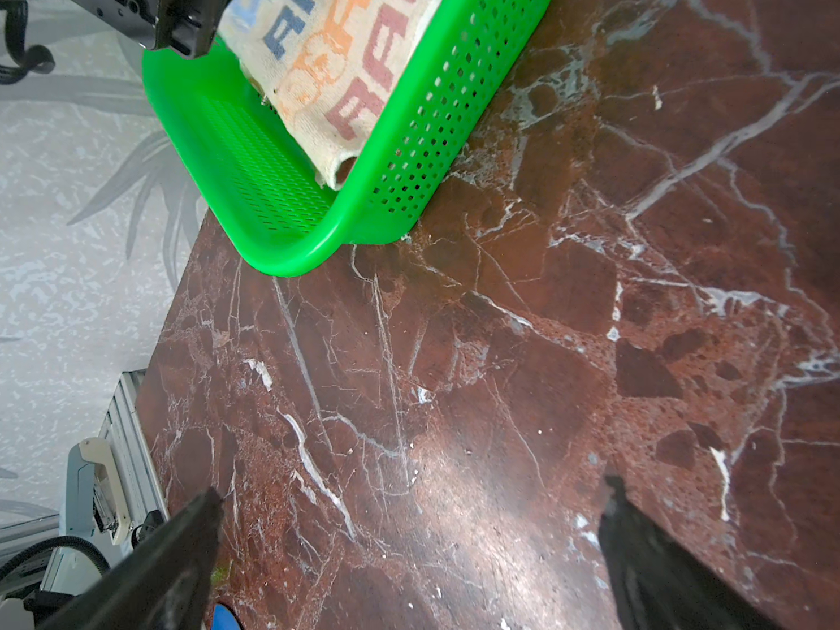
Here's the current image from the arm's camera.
Give the horizontal offset in the image from the fingertips to the green basket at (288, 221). (Unit: cm) Digits only. Count right as positive.
-7.6
To line the hand up with the lettered towel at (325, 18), how far left or right, and how far up or down? (Unit: cm) Digits only. Use signs: + is right and up.
[-5.4, 13.0]
what is distance of the lettered towel to the camera
(Unit: cm) Digits only.
28.3
If we only count the gripper's forward direction, how far is the green basket from the fingertips? (Unit: cm) Digits only.
19.3
